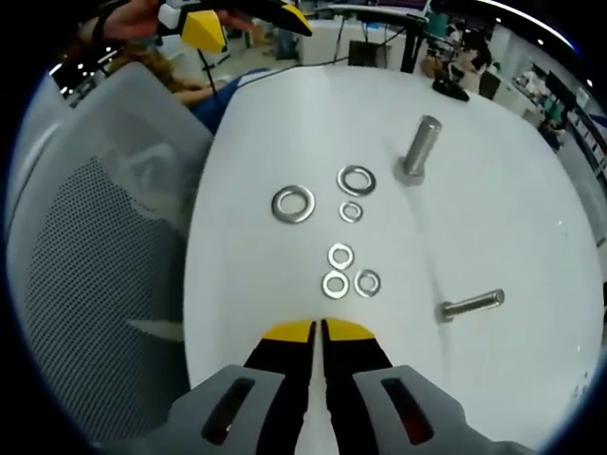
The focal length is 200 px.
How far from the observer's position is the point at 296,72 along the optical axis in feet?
1.045

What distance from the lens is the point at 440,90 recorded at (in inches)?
11.38

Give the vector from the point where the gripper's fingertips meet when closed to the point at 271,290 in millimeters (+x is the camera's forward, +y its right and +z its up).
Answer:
(8, -31, 21)

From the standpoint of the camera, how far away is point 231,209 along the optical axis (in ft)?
0.546

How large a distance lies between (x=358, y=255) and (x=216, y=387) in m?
0.122

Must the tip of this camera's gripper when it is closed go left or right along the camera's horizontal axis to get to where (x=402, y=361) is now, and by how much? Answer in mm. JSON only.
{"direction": "right", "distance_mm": 59}

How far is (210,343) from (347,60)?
2.216 m

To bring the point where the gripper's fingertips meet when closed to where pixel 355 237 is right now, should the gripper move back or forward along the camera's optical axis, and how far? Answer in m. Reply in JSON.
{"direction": "forward", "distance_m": 0.024}

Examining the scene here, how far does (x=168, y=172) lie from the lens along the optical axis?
0.644 feet

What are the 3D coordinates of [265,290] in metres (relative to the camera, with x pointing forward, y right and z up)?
(0.134, -0.031, -0.041)

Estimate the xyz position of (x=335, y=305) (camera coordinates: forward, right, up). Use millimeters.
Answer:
(128, 17, -49)

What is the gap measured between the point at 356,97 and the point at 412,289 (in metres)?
0.280

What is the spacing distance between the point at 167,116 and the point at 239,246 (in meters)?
0.187

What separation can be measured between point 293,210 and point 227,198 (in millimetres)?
65

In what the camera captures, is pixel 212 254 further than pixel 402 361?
Yes

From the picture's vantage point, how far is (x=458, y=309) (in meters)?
0.095

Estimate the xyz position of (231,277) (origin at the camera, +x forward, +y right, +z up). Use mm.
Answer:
(139, -58, -34)

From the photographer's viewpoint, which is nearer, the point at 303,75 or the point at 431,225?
the point at 431,225

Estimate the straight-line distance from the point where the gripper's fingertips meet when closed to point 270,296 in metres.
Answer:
0.036

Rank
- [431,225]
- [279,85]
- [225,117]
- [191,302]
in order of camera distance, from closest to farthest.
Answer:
[191,302], [431,225], [225,117], [279,85]

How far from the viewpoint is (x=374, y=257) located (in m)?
0.142

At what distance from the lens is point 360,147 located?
19.6cm

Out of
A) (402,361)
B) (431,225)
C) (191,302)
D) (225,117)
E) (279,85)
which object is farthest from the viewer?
(279,85)

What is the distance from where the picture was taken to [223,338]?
118 mm

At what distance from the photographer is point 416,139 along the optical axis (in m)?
0.136

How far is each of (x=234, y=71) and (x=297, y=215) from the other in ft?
12.212

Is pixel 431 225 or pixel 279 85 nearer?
pixel 431 225
